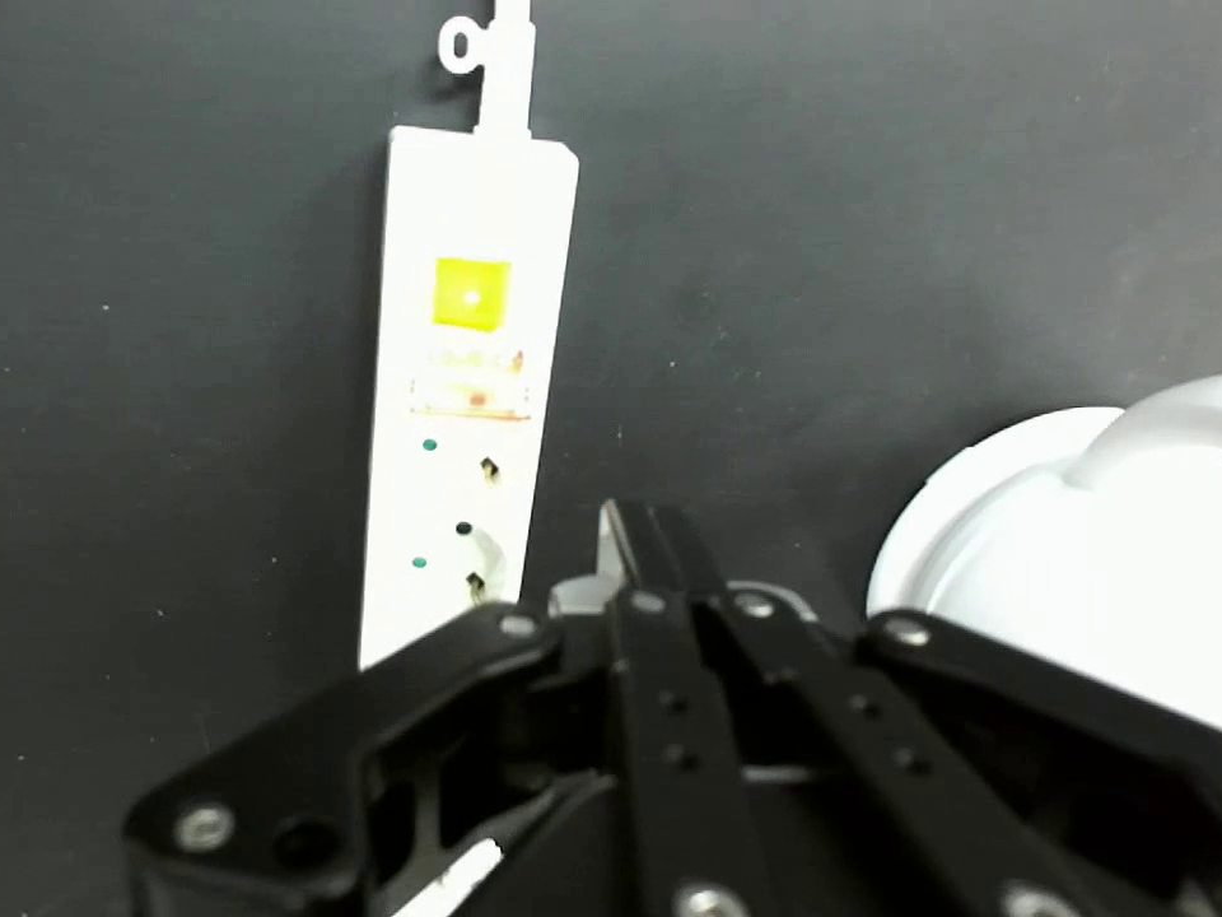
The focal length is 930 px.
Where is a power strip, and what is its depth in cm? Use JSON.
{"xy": [479, 186], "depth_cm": 26.1}
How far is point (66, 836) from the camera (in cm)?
37.3
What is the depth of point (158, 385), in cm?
30.0
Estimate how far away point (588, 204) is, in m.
0.291
